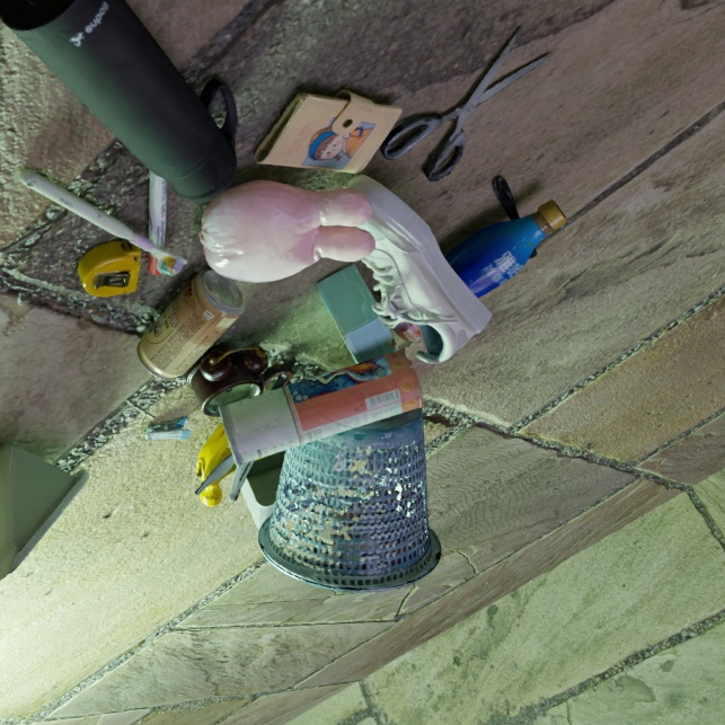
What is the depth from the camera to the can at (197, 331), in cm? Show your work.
Edge pixels: (232, 280), (149, 372)
True span across the line of sight ~ 12.4 cm
Span in pixels = sqrt((232 - 149)**2 + (372 - 280)**2) = 124 px
Focal length ~ 1030 px
Depth = focal length * true span / span in pixels = 1030 * 12.4 / 124 = 103.0 cm
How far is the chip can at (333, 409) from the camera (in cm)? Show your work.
Edge pixels: (227, 438), (418, 376)
True span across the line of sight ~ 22.0 cm
Span in pixels = sqrt((418 - 227)**2 + (438 - 376)**2) = 201 px
Depth = focal length * true span / span in pixels = 1030 * 22.0 / 201 = 112.7 cm
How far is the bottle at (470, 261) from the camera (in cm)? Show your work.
Edge pixels: (393, 328), (564, 214)
True span across the line of sight ~ 22.8 cm
Span in pixels = sqrt((564 - 393)**2 + (328 - 214)**2) = 206 px
Depth = focal length * true span / span in pixels = 1030 * 22.8 / 206 = 114.0 cm
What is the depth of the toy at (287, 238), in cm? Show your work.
Edge pixels: (199, 232), (369, 220)
True span across the line of sight ~ 15.5 cm
Span in pixels = sqrt((369 - 199)**2 + (232 - 220)**2) = 170 px
Depth = focal length * true span / span in pixels = 1030 * 15.5 / 170 = 93.9 cm
